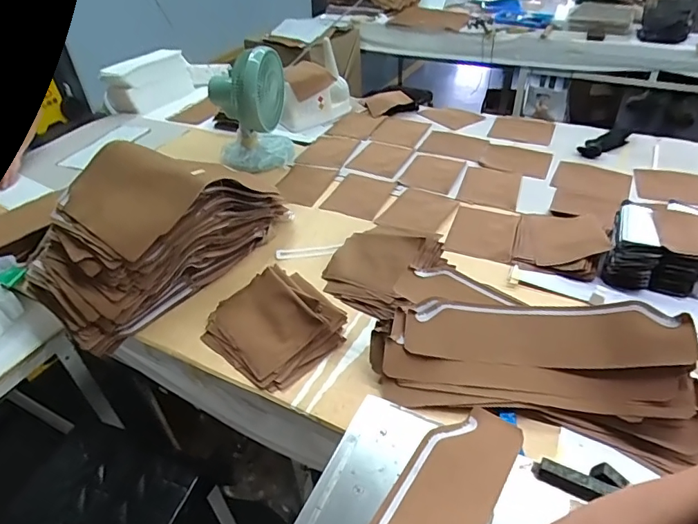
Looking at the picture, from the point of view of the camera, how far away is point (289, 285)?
867 millimetres

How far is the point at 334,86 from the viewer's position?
1633mm

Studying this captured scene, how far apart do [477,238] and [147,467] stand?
32.62 inches

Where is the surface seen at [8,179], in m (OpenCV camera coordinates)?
(-1.043, -0.253, 1.458)

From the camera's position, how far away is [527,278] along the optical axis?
978 millimetres

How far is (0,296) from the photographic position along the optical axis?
1.01m

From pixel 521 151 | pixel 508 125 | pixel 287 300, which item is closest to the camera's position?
pixel 287 300

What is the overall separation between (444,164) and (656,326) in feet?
2.55

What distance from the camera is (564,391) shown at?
704 mm

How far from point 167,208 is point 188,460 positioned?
489 mm

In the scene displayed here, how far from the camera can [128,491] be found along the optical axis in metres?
0.84

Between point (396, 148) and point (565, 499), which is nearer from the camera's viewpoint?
point (565, 499)

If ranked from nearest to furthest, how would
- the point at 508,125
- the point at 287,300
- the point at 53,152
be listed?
1. the point at 287,300
2. the point at 508,125
3. the point at 53,152

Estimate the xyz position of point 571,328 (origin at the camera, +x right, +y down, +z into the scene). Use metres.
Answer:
(0.344, 0.102, 0.735)

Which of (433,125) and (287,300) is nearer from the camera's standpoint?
(287,300)

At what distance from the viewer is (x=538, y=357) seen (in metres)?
0.74

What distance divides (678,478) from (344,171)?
114.0cm

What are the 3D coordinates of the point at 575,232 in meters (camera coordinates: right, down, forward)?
(0.499, -0.065, 1.049)

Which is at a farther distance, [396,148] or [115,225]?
[396,148]

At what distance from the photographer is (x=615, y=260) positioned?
931 millimetres

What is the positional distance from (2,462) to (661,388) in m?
1.24

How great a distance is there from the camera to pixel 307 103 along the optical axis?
5.261 ft

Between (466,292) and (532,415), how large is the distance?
8.73 inches
